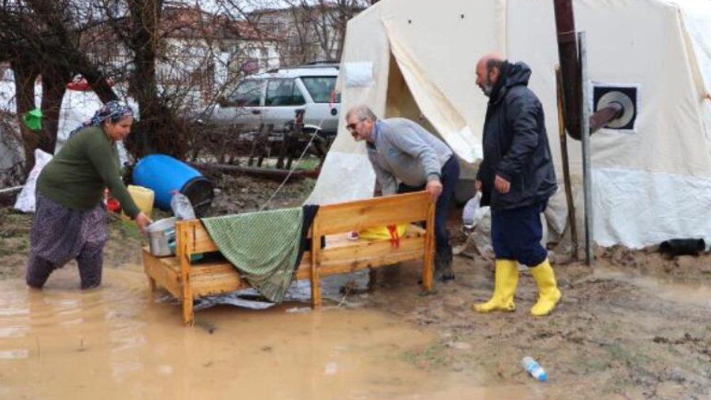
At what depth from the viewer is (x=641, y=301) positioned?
5.86 meters

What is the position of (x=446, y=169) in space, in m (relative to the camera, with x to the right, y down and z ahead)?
(0.69, -0.23, 6.13)

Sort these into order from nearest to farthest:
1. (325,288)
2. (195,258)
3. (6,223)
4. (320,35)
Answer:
(195,258) < (325,288) < (6,223) < (320,35)

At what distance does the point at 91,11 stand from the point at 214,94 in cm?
179

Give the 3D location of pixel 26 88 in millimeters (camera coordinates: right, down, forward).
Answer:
(-3679, -1245, 9109)

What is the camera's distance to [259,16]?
34.4ft

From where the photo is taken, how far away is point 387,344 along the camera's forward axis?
502 cm

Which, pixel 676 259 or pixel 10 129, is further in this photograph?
pixel 10 129

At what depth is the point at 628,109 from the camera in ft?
23.6

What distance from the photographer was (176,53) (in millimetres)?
9883

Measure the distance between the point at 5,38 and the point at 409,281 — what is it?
5.45 metres

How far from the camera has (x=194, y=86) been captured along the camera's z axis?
1016 centimetres

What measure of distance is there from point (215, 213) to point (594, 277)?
4.52 meters

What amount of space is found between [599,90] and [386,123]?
2.44 metres

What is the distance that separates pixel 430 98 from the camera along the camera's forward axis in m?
8.01

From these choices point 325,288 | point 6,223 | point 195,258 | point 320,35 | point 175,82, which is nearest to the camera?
point 195,258

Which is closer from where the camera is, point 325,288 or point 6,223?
point 325,288

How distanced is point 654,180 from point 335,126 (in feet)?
27.1

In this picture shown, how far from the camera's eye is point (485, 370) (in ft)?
14.9

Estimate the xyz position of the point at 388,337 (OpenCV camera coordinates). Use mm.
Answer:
(209, 868, 5145)

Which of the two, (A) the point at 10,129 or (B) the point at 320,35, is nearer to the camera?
(A) the point at 10,129

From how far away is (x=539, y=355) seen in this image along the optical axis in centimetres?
469

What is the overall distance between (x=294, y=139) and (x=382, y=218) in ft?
23.1
